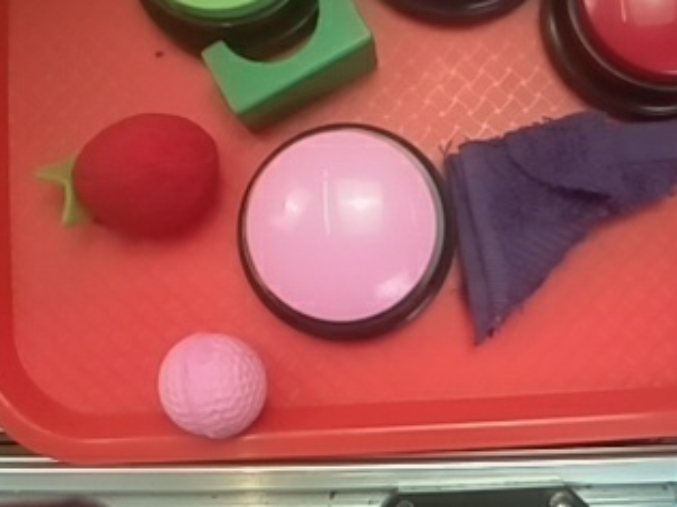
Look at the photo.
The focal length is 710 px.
[request] With x increasing rightward, is the step dx from the purple rag to the image centre positive? Return JSON.
[reply] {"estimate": "no"}
[request] If a spotlight sweeping sideways lit the green block seen at x=292, y=52 first and then the red felt strawberry seen at x=148, y=174, which way was it moving, left or right? Return JSON.
[reply] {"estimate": "left"}
[request] Which side of the photo, top or bottom, should a crop start from so that the green block seen at x=292, y=52 disappears before the purple rag? Return JSON.
[reply] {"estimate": "top"}
[request] Working up from the photo's lower edge, would the pink button seen at x=343, y=227 be met later than the green block seen at x=292, y=52? Return JSON.
[reply] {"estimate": "no"}
[request] If the purple rag and the pink button seen at x=343, y=227 were swept leftward together in the camera's view, which of the purple rag or the pink button seen at x=343, y=227 would be at the back, liable to be bumped from behind? Return JSON.
[reply] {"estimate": "the purple rag"}
